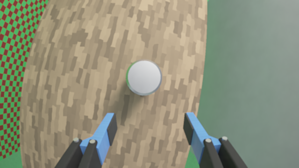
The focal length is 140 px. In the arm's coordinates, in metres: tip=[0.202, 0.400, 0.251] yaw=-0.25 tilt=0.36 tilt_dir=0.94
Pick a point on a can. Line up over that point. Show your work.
Can: pixel (143, 77)
Spot straight below the gripper: (138, 104)
Gap right in the picture ≈ 0.002 m
Gap up in the picture ≈ 0.059 m
Picture right, in the arm's axes = (cos(yaw), sin(yaw)) = (cos(-0.25), sin(-0.25)) = (0.969, -0.247)
Picture up, in the arm's axes = (-sin(yaw), cos(yaw)) = (0.247, 0.969)
Move = gap right × picture right + gap up × picture up = 0.002 × (0.969, -0.247) + 0.059 × (0.247, 0.969) = (0.017, 0.057) m
Target = tip + move = (0.202, 0.400) + (0.017, 0.057) = (0.219, 0.457) m
Length of the move = √(0.017² + 0.057²) = 0.059 m
Lined up before moving (within 0.02 m)? 0.059 ≥ 0.02, so no
